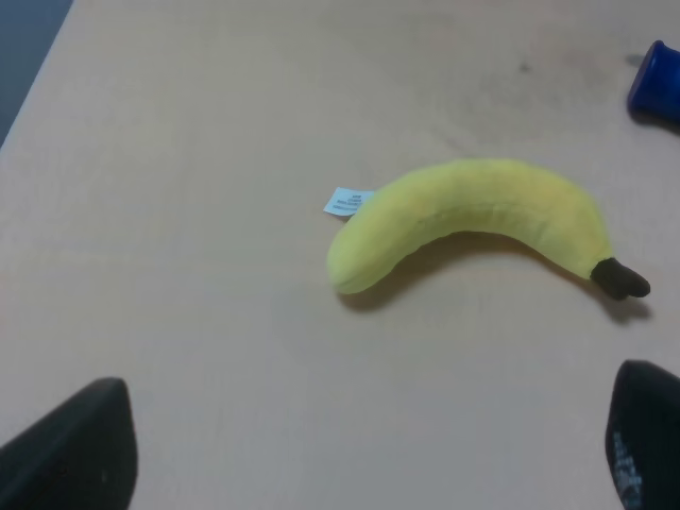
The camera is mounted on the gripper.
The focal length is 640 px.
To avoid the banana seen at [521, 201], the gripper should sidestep left.
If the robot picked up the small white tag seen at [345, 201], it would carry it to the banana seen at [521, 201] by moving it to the right in the frame.
